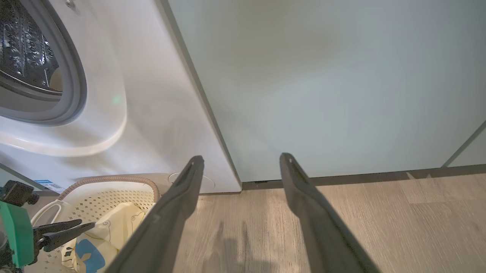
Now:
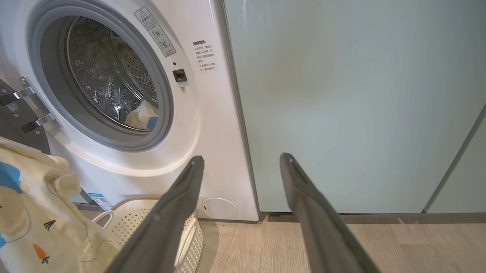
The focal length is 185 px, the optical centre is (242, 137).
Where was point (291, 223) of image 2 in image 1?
[280, 190]
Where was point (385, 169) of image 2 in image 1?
[409, 117]
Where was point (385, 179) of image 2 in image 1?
[407, 131]
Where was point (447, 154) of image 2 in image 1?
out of view
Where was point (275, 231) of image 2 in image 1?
[262, 200]
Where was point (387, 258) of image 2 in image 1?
[395, 222]
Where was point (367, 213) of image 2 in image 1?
[374, 173]
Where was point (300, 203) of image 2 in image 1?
on the gripper
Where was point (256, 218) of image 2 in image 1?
[238, 189]
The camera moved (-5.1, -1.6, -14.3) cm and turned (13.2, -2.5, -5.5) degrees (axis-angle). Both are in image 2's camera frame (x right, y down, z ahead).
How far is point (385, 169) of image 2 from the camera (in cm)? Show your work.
In image 1: (409, 117)
Lens distortion: too large to triangulate
Depth: about 39.6 cm
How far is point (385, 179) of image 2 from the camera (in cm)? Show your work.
In image 1: (407, 131)
Lens distortion: too large to triangulate
Depth: about 41.0 cm
